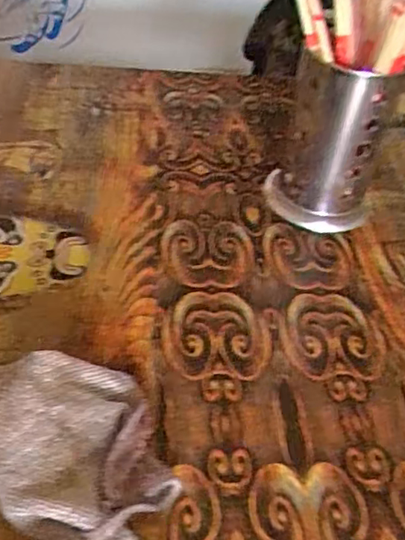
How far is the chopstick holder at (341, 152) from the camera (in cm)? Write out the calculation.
Endpoints: (351, 69), (306, 230)
Actual size ≈ 17.3 cm
Apparent size = √((351 − 306)² + (230 − 69)²) = 167 px
Focal length ≈ 590 px
Depth = focal length × actual size ÷ apparent size = 590 × 17.3 ÷ 167 = 61.1 cm
